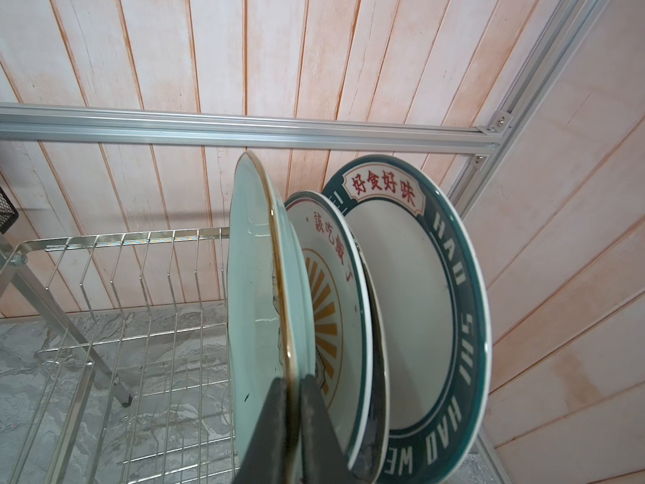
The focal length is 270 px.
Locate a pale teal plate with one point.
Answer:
(255,293)

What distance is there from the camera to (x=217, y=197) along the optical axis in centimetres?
45.9

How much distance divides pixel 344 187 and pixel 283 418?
17.0cm

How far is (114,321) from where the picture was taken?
51.1cm

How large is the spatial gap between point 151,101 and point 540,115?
1.882ft

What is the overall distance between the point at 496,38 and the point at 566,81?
114 mm

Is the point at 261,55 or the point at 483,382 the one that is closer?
the point at 483,382

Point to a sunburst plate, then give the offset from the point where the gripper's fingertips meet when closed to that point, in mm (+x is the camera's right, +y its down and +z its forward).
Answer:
[330,301], offset (16, -17, 62)

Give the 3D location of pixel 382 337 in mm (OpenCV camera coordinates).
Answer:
(26, 40, 125)

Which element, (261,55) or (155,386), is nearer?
(261,55)

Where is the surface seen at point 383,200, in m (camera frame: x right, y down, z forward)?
(0.039, -0.026, 0.184)

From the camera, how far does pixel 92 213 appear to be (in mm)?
411

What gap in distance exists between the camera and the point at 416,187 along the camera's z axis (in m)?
0.15

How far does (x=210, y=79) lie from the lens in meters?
0.35

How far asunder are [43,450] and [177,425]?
0.610 feet

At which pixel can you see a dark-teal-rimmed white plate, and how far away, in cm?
(418, 319), 16.0 cm

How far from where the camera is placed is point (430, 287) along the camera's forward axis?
0.497 feet

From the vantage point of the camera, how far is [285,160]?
44.8 cm

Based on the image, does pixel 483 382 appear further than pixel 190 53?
No

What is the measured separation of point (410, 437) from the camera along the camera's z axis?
0.15 metres
